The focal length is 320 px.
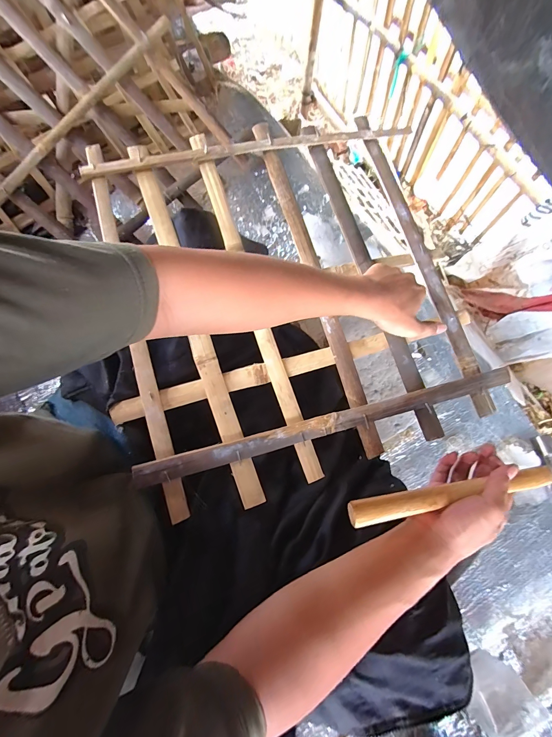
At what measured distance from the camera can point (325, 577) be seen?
335 millimetres

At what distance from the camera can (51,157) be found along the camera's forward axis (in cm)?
60.9

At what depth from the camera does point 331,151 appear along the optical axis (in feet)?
5.26

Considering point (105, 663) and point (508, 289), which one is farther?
point (508, 289)

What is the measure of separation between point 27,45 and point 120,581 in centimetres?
91.6

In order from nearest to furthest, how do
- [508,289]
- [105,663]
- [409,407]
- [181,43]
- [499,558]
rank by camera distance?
1. [105,663]
2. [409,407]
3. [499,558]
4. [181,43]
5. [508,289]

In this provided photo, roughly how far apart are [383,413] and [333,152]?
1616 millimetres

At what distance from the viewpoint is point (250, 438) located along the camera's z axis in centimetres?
39.9

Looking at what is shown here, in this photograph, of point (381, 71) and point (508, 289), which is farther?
point (381, 71)

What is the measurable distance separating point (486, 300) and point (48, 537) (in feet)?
4.34

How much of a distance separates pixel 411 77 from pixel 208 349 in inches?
57.55

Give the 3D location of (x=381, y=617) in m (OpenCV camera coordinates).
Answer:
(0.102, 0.241, 0.311)

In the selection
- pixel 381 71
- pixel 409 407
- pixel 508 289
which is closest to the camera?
pixel 409 407

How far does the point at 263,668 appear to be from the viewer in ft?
0.95

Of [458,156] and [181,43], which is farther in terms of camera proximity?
[458,156]

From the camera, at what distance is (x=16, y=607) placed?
0.21 m

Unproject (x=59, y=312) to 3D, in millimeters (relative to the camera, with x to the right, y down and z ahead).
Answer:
(-136, -35, 203)

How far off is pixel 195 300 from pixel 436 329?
1.094 ft

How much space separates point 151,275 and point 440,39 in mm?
1451

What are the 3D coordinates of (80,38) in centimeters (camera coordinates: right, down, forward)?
(-37.2, -62.8, 61.2)

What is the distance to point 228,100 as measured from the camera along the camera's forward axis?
2.565ft

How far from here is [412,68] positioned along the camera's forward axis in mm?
1185

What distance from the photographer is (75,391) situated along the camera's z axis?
17.29 inches
